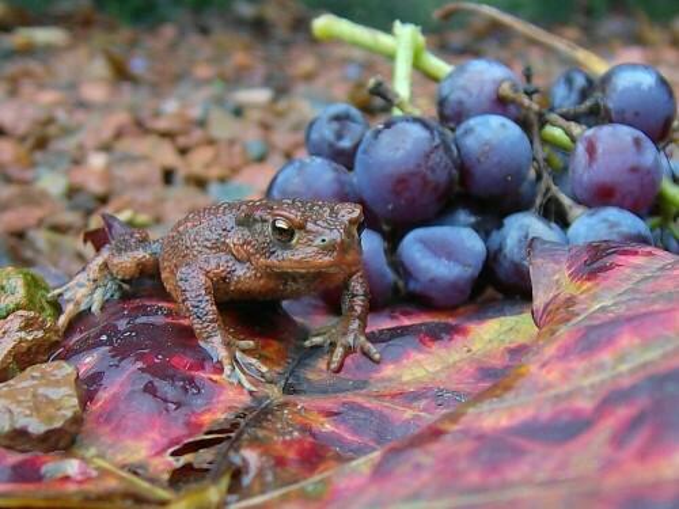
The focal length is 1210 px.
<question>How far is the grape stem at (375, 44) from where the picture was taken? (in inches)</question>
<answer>approximately 8.4 in</answer>
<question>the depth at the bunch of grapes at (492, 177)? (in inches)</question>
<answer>approximately 6.9 in</answer>
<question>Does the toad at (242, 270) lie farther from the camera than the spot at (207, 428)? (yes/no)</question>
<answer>yes</answer>
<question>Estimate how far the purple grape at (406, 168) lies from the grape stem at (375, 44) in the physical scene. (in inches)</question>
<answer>approximately 2.0 in</answer>
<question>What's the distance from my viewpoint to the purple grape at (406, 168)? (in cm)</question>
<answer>approximately 17.1 cm</answer>
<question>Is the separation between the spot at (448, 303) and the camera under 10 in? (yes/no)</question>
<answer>yes</answer>
